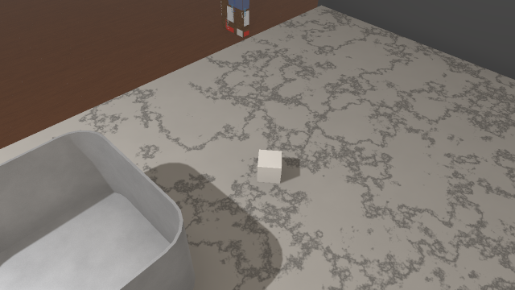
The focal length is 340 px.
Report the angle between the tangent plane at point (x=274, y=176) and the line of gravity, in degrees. 0 deg
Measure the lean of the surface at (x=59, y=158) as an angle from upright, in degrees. 0 deg
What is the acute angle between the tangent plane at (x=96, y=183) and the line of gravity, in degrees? 0 deg
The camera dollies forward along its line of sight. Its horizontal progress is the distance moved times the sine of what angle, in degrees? 46 deg
